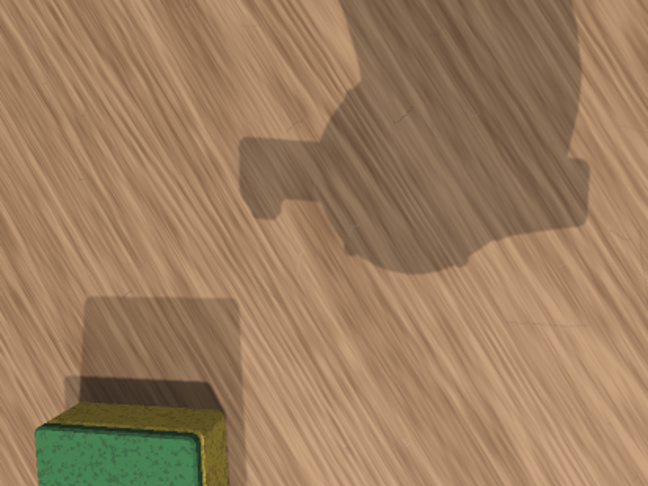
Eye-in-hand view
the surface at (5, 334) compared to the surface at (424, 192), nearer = The surface at (424, 192)
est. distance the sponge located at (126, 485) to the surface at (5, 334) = 3.5 inches
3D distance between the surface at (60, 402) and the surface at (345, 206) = 5.8 inches
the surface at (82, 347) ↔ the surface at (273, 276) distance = 3.5 inches
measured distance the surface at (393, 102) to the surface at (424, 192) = 1.3 inches
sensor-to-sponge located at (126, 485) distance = 10.5 inches
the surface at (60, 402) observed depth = 12.1 inches
